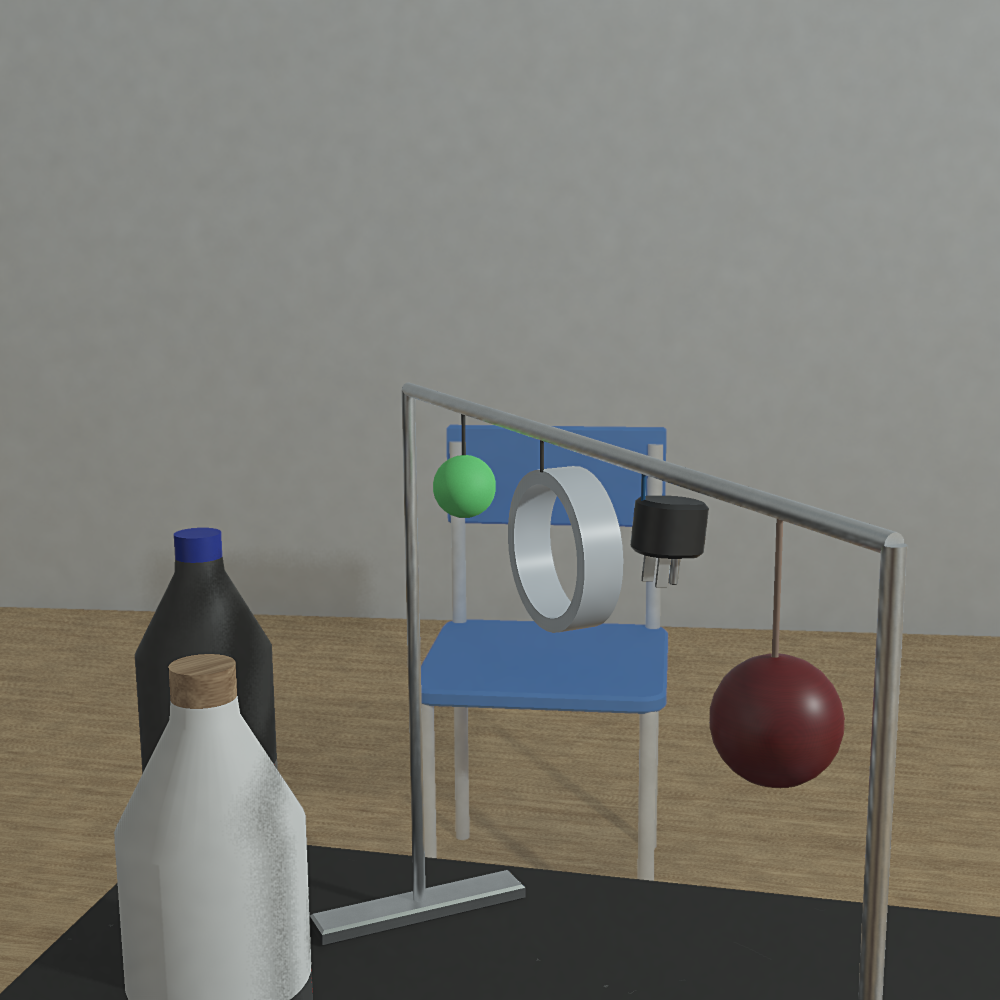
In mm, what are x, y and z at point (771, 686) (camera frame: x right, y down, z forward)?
(112, 77, 571)

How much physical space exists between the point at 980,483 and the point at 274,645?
211.2cm

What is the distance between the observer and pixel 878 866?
1.751 feet

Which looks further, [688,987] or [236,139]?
[236,139]

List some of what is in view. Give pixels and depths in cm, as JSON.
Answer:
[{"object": "bottle", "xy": [212, 857], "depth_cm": 61.1}]

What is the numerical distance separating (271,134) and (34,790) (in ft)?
6.62

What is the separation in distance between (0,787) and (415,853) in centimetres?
236.6

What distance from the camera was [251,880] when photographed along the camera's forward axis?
61.9 centimetres

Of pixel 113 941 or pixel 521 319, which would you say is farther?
pixel 521 319

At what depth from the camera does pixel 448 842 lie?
2.82m

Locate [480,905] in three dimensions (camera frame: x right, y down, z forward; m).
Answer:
(-0.015, 0.303, 1.037)

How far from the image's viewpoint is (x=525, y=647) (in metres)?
2.58

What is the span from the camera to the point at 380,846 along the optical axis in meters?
2.80

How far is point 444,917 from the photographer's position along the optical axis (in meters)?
1.03

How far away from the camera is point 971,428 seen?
4.00 meters

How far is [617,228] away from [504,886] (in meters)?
3.17

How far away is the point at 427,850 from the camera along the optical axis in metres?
2.43

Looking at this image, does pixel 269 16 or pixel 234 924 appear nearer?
pixel 234 924
